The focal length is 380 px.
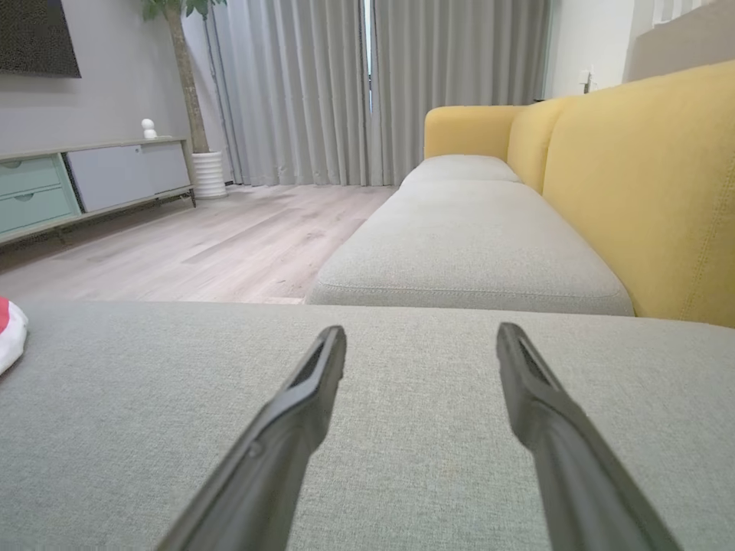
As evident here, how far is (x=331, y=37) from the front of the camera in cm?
339.8

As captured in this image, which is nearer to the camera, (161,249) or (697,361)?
(697,361)

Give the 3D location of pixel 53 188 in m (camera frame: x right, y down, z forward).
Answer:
(-1.540, -0.423, 2.050)

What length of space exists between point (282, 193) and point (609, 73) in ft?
8.47

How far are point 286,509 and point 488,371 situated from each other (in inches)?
10.65

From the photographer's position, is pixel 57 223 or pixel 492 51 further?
pixel 492 51

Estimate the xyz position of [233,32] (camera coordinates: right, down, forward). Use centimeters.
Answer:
(-114.3, -210.1, 356.4)

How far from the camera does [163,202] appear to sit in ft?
10.70

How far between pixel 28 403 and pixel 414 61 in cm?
360.1

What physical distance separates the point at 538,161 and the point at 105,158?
2.28 metres

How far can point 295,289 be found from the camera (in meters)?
1.48

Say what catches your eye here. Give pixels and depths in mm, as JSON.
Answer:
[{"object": "yellow backrest", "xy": [729, 192], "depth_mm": 430}]

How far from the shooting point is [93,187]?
7.326ft

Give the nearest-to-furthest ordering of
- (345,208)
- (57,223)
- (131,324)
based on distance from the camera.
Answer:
(131,324), (57,223), (345,208)

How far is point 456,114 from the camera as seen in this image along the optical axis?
8.554 feet

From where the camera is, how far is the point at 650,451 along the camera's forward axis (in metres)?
0.22

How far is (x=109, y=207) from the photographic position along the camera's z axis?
233.1cm

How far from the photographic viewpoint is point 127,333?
1.429 feet
